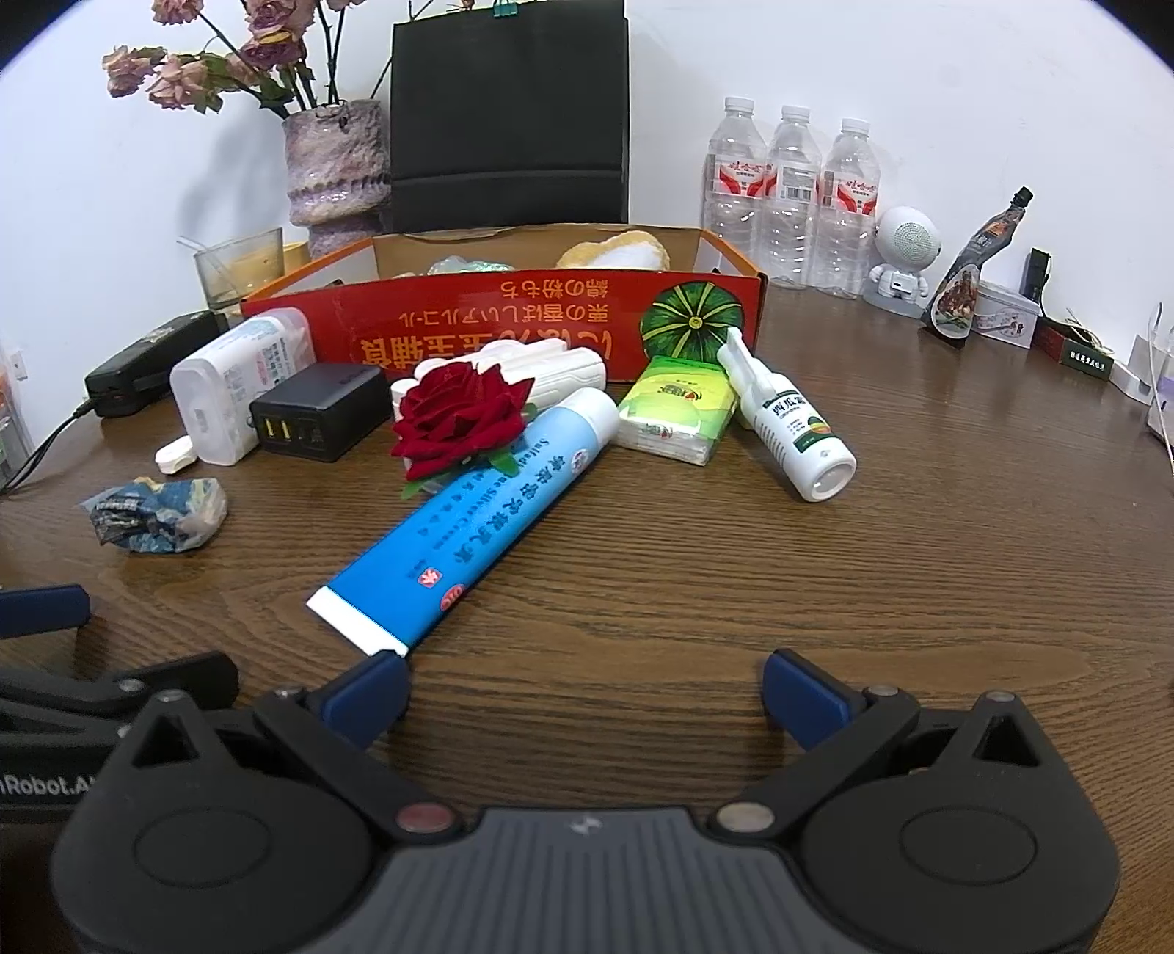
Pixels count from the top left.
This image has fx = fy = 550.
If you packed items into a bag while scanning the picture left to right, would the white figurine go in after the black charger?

yes

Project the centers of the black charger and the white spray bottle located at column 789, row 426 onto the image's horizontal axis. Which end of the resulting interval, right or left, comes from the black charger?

left

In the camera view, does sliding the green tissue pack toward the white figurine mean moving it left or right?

right

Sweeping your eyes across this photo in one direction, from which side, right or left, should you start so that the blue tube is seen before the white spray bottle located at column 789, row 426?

left

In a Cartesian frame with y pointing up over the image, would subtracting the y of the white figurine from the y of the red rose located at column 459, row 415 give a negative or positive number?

negative

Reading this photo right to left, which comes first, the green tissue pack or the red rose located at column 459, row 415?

the green tissue pack

